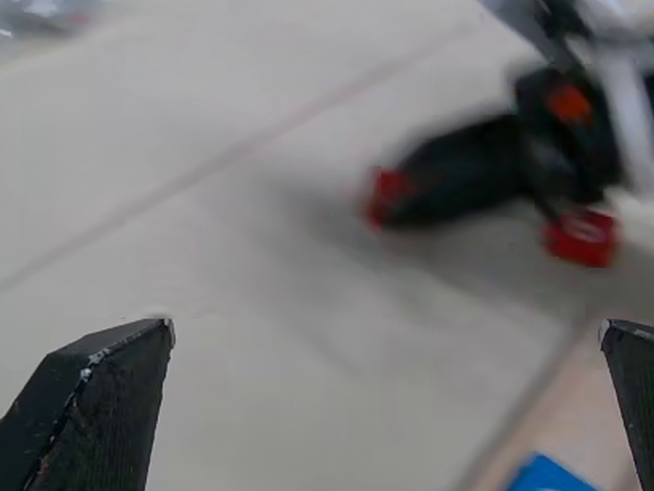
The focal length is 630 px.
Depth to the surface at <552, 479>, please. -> approx. 7.8 in
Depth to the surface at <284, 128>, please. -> approx. 12.7 in
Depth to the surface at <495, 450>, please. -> approx. 8.1 in
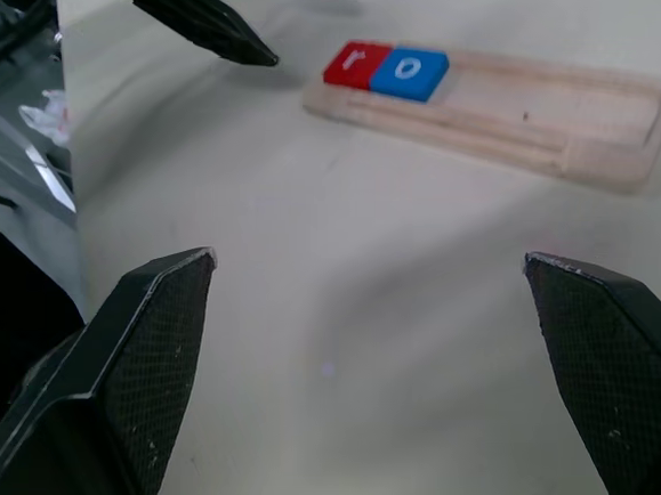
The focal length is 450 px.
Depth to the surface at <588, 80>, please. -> approx. 7.3 in
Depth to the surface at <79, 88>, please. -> approx. 14.2 in
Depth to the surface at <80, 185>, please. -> approx. 11.4 in
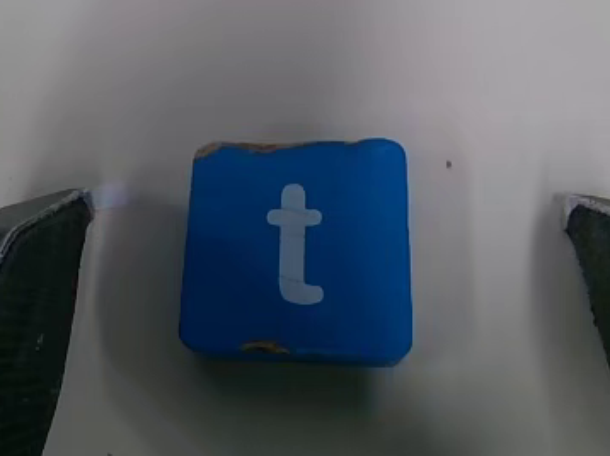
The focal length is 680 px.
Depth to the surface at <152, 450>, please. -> approx. 3.7 in
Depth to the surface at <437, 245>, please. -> approx. 4.2 in
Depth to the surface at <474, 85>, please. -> approx. 4.6 in
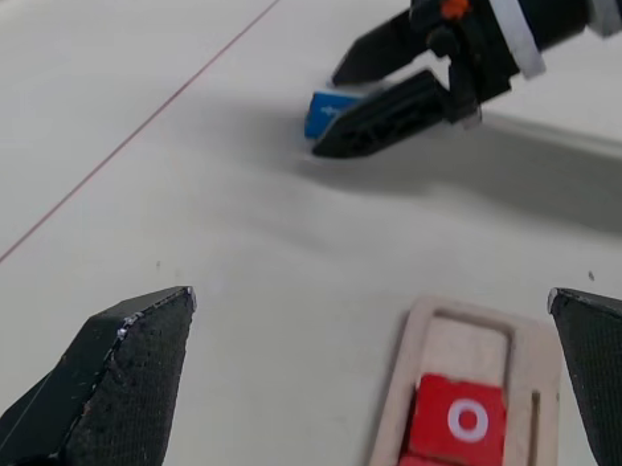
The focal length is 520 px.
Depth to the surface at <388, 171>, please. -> approx. 10.1 in
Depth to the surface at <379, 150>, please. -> approx. 10.4 in
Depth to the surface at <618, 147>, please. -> approx. 10.8 in
